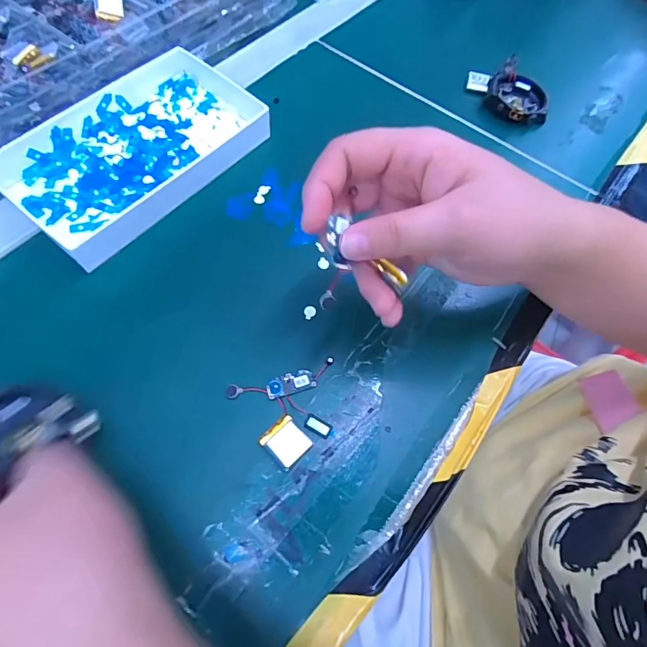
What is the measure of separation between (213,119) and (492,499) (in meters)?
0.36

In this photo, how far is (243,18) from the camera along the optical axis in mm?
369

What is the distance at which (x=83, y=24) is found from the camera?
319 mm

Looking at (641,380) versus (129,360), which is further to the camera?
(641,380)

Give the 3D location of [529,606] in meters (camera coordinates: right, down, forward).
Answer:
(0.113, 0.155, 0.229)

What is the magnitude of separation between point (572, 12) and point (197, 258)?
1.605ft

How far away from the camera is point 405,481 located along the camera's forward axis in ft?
0.74

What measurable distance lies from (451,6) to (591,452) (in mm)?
454

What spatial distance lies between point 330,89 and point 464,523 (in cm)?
37.8

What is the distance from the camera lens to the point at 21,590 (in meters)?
0.12

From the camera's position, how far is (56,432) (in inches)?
8.07

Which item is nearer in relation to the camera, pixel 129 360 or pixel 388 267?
pixel 388 267

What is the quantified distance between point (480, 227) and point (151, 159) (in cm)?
24.7

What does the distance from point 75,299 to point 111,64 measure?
0.19 metres

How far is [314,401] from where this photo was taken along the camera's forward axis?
0.786 feet

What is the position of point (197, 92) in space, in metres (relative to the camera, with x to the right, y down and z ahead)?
(-0.103, -0.187, 0.338)

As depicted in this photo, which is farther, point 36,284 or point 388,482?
point 36,284

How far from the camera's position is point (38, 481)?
0.497 feet

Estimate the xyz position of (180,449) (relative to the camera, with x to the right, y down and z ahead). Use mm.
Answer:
(-78, 69, 226)

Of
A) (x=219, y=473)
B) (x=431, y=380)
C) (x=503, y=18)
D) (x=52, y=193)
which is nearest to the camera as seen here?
(x=219, y=473)

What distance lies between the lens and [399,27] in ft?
1.41

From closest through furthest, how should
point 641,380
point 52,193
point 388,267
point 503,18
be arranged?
point 388,267 → point 52,193 → point 641,380 → point 503,18

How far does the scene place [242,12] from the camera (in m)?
0.37
